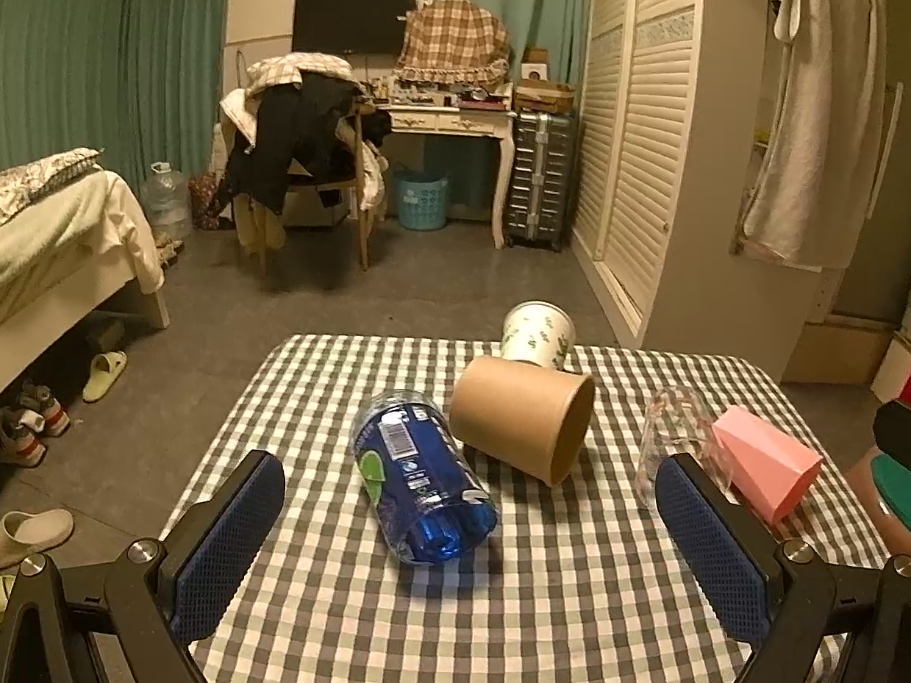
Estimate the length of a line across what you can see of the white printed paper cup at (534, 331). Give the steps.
Physical size ~ 6.8 cm
Edges: (503, 325), (573, 340)
Apparent size = sqrt((573 - 503)**2 + (340 - 325)**2) = 72 px
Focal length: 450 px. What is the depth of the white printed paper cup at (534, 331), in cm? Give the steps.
Distance from the camera = focal length * physical size / apparent size = 450 * 6.8 / 72 = 42.5 cm
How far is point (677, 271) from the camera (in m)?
1.16
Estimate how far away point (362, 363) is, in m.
0.45
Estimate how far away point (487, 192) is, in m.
2.49
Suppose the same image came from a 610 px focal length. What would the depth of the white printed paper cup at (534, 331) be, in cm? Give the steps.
Distance from the camera = focal length * physical size / apparent size = 610 * 6.8 / 72 = 57.6 cm
